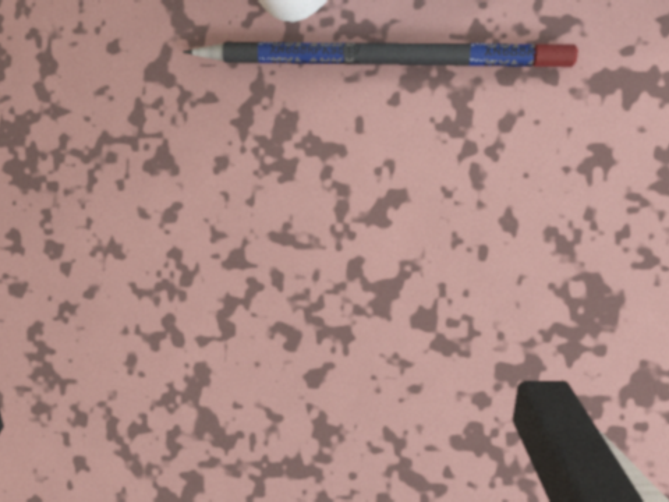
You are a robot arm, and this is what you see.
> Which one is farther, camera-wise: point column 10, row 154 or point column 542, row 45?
point column 10, row 154
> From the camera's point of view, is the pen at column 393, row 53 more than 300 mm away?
no
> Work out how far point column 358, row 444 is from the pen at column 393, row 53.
146 mm
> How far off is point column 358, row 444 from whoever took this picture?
238 mm
